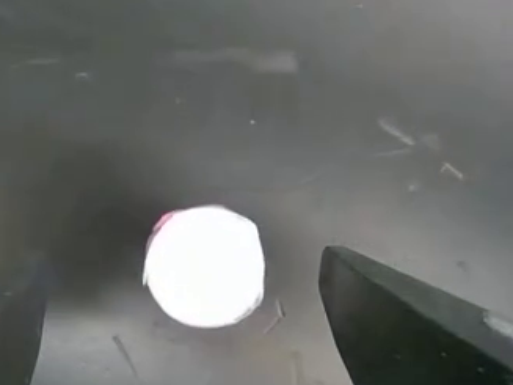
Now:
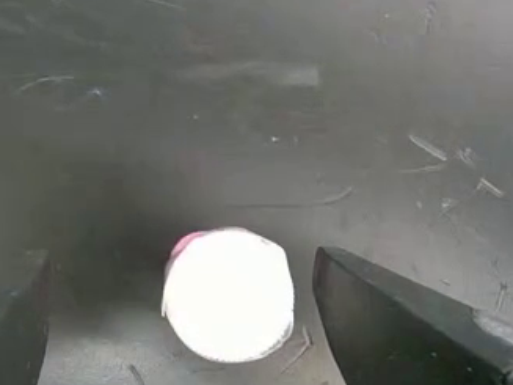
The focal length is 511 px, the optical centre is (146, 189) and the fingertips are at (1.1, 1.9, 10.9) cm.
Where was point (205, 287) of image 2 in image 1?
[185, 259]
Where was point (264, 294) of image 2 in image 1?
[237, 266]
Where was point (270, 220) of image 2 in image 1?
[249, 201]
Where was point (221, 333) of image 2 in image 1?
[198, 300]
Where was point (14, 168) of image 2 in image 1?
[3, 148]
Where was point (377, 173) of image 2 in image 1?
[349, 157]
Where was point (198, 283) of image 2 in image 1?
[178, 256]
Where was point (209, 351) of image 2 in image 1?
[187, 317]
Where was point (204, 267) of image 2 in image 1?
[184, 241]
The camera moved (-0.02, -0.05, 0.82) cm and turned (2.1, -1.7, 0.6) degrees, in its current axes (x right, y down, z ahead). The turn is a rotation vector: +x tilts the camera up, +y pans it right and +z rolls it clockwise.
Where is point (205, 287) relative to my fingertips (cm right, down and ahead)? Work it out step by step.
Match in image 1: (185, 259)
Lens distortion: small
Without the rotation = (185, 259) rotated by (-2.1, 1.7, -0.6) degrees = (201, 278)
Disparity in y = 278 - 287 = -9 px, too small to triangulate
Depth ~ 9.6 cm
Right of the camera = (x - centre x) * depth / focal length = (205 - 146) * 9.6 / 511 = 1.1 cm
Down from the camera = (y - centre y) * depth / focal length = (287 - 189) * 9.6 / 511 = 1.8 cm
From the fingertips = (right, down, depth) - fingertips = (1.1, 1.8, 9.6) - (1.1, 1.9, 10.9) = (0.0, -0.1, -1.3) cm
Is that point where the fingertips would close? yes
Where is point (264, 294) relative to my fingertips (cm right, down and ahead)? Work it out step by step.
Match in image 1: (237, 266)
Lens distortion: small
Without the rotation = (237, 266) rotated by (-2.1, 1.7, -0.6) degrees = (254, 285)
Disparity in x = 254 - 264 = -10 px
Pixels from centre = 254 - 146 = 108 px
Depth = (focal length * move right - pixels from centre * move ahead) / disparity = (511 * (-0.02) - 108 * 0.82) / (-10) = (-10.22 - 88.56) / (-10) = -98.78 / (-10) = 9.9 cm
Right of the camera = (x - centre x) * depth / focal length = (264 - 146) * 9.9 / 511 = 2.3 cm
Down from the camera = (y - centre y) * depth / focal length = (294 - 189) * 9.9 / 511 = 2.0 cm
From the fingertips = (right, down, depth) - fingertips = (2.3, 2.0, 9.9) - (1.1, 1.9, 10.9) = (1.2, 0.1, -1.0) cm
Is that point where the fingertips would close? yes
